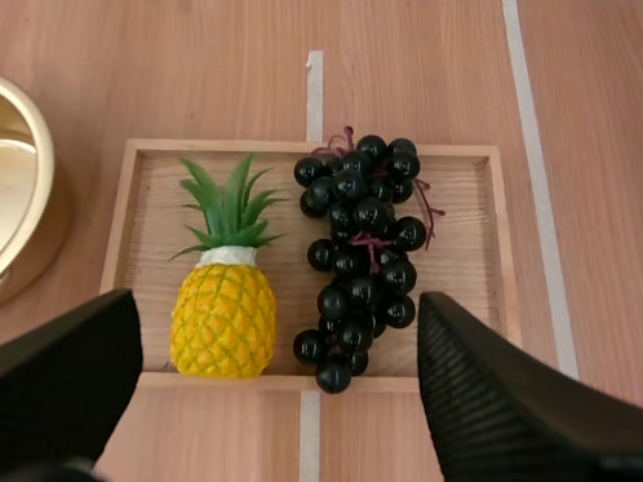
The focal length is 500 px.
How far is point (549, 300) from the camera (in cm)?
33.4
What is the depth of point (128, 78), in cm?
39.5
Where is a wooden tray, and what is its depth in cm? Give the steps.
Location: (468, 261)
Edge pixels: (106, 260), (308, 267)
Size in pixels = sqrt((308 - 106)^2 + (267 - 260)^2) = 202 px
Actual size ≈ 13.0 cm
Distance = focal length * actual size / size in pixels = 500 * 13.0 / 202 = 32.2 cm
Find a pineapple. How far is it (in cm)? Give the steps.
Location: (221, 336)
Edge pixels: (220, 376), (229, 175)
Size in pixels = sqrt((229 - 220)^2 + (376 - 175)^2) = 201 px
Actual size ≈ 11.3 cm
Distance = focal length * actual size / size in pixels = 500 * 11.3 / 201 = 28.1 cm
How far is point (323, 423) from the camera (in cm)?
30.7
